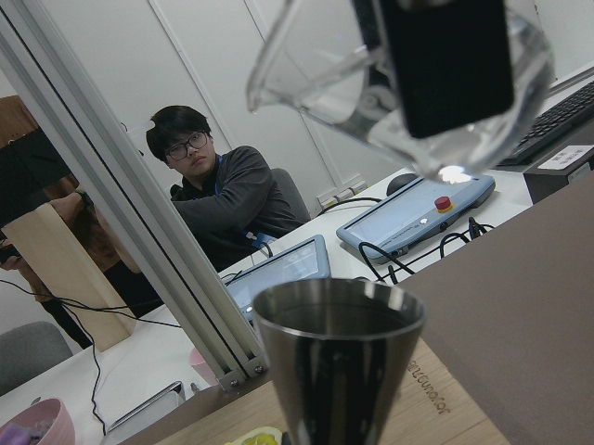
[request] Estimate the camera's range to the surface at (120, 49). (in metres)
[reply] That's 2.11 m.
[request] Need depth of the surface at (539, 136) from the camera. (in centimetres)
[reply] The camera is 91 cm from the surface at (539, 136).
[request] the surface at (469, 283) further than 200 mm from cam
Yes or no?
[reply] yes
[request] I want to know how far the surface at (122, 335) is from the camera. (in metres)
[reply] Somewhere near 1.13 m.
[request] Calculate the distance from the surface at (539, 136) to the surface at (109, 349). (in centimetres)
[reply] About 115 cm, straight-line.
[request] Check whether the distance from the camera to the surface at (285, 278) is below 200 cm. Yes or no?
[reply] yes
